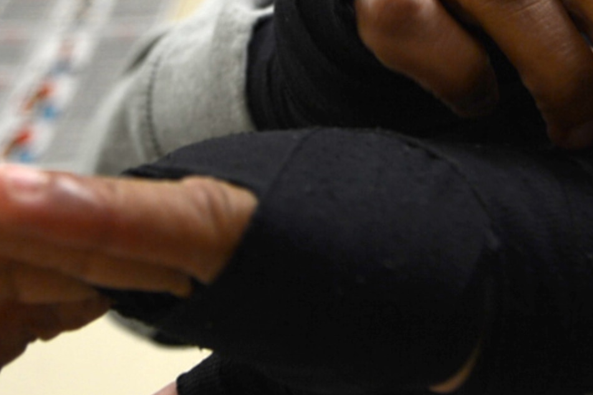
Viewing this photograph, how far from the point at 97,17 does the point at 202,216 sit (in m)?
1.01

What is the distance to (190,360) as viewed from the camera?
0.89m

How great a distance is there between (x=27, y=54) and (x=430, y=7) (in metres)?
0.96

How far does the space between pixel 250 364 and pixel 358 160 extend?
0.08 meters

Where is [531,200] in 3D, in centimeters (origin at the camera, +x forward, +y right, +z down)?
(32, 9, 0)

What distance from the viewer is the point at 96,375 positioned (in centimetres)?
91

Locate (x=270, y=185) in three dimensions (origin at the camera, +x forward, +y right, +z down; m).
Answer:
(0.27, -0.01, 0.00)

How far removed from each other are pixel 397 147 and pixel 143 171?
10 cm

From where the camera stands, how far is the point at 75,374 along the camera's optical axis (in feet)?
3.02

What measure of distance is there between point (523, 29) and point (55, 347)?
75 centimetres

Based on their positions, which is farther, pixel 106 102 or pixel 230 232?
pixel 106 102

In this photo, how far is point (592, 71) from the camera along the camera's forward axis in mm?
344

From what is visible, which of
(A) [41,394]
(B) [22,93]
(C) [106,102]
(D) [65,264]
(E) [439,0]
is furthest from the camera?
(B) [22,93]

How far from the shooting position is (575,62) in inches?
13.4

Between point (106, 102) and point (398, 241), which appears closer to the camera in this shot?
point (398, 241)

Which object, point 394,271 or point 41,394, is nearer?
point 394,271

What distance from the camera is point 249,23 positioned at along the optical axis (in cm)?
52

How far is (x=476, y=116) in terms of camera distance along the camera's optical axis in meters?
0.39

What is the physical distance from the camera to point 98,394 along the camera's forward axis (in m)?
0.90

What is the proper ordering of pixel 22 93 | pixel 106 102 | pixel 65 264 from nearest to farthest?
pixel 65 264 → pixel 106 102 → pixel 22 93

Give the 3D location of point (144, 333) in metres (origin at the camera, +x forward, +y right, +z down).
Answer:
(0.58, -0.11, 0.09)

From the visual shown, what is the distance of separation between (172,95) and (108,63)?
607mm

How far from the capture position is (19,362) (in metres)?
0.95
